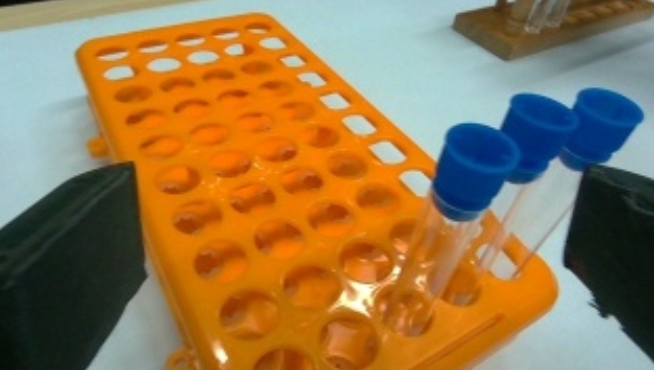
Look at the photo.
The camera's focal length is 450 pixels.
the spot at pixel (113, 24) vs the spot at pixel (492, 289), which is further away The spot at pixel (113, 24)
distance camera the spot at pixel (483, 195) 10.0 cm
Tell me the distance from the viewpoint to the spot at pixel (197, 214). 17.1 cm
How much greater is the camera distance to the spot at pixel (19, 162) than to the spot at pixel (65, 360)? 17.7 cm
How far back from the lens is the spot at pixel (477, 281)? 15.8 cm
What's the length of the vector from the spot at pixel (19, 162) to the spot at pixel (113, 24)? 17.2 cm
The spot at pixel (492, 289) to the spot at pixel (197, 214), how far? 10.9 cm
